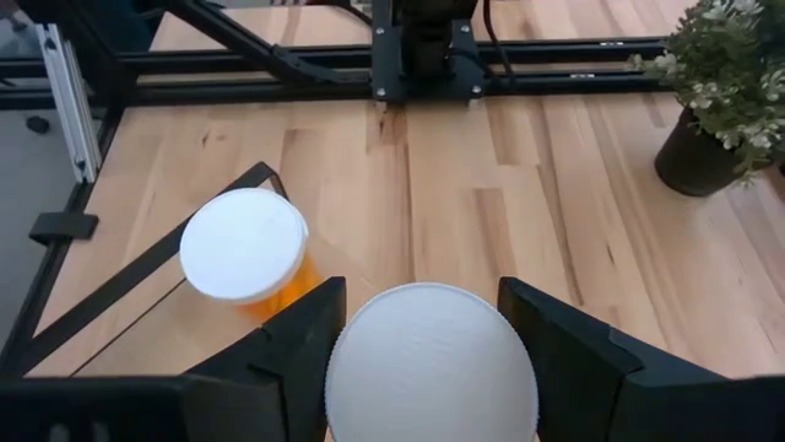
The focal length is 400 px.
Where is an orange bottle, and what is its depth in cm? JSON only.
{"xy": [247, 249], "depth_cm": 14.3}
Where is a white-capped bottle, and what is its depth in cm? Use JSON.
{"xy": [429, 364], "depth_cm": 7.9}
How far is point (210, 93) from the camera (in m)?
0.464
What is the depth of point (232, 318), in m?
0.198
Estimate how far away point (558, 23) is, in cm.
53.0
